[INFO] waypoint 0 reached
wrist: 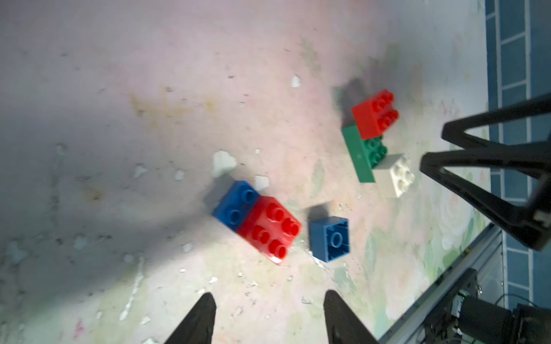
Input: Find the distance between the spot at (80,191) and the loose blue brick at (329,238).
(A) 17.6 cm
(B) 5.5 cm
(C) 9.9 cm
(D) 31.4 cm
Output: A
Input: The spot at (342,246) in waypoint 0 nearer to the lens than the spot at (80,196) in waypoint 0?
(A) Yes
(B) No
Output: B
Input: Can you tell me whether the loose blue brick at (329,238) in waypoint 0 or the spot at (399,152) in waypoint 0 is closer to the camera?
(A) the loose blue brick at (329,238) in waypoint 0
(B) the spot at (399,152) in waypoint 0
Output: A
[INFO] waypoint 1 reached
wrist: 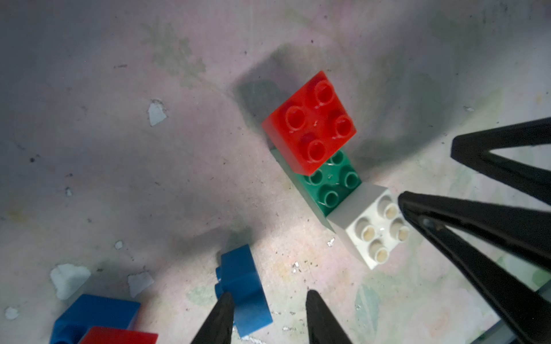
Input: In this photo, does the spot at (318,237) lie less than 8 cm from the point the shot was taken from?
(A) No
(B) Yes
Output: A
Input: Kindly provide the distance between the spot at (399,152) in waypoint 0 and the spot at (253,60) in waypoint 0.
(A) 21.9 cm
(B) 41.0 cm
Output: A
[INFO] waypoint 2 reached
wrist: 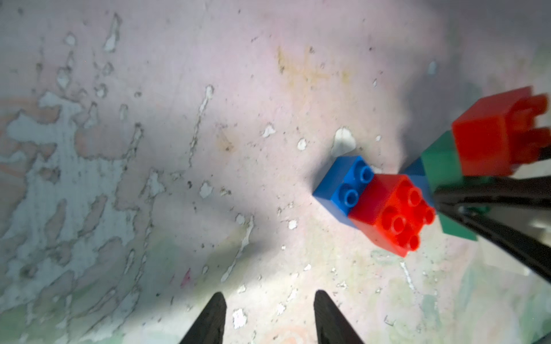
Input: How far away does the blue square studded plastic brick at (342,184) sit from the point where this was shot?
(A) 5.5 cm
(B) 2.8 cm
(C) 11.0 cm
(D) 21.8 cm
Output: C
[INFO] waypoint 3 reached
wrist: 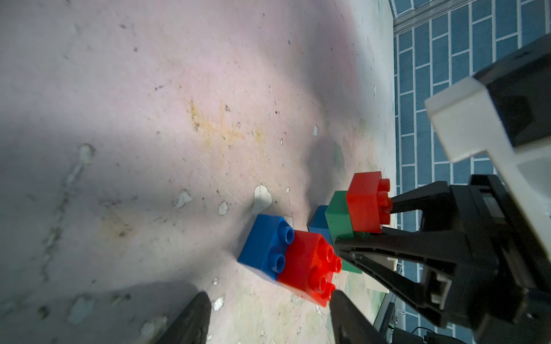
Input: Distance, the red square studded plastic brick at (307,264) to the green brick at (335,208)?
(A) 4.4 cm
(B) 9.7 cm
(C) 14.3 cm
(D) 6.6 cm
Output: D
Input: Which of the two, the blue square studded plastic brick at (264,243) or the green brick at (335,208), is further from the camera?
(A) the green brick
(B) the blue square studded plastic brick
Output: A
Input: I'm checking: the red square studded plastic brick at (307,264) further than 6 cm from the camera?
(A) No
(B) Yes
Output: B
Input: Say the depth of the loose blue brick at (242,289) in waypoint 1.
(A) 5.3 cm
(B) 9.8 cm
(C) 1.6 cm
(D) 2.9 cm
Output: B
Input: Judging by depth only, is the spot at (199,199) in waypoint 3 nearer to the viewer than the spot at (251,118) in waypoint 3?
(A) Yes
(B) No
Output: A
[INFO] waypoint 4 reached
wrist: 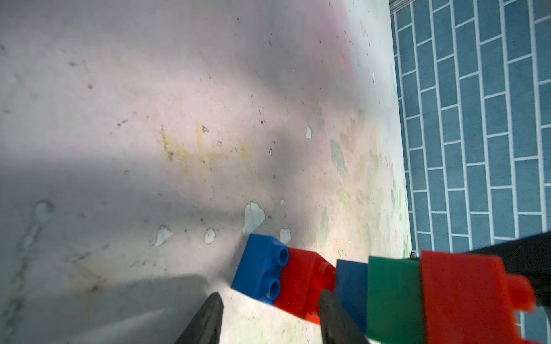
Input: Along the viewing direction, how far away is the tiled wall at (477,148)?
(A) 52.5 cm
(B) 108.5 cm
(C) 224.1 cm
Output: A
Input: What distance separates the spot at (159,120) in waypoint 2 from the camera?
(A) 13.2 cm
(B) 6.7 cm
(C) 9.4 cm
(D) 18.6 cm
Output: C
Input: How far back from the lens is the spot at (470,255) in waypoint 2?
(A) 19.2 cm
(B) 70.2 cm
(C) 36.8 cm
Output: A
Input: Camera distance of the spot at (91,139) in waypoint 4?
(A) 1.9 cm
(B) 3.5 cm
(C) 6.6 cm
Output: C
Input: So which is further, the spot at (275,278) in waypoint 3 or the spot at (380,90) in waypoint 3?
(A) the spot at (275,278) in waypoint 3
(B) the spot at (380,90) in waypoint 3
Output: B
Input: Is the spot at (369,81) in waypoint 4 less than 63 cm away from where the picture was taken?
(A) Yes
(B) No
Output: A
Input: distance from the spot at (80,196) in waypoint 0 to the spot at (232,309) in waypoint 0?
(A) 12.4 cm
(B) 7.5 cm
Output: A
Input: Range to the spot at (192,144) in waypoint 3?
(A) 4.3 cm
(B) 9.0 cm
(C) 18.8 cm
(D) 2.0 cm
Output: B
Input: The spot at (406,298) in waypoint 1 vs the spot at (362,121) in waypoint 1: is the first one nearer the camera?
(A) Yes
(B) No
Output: B
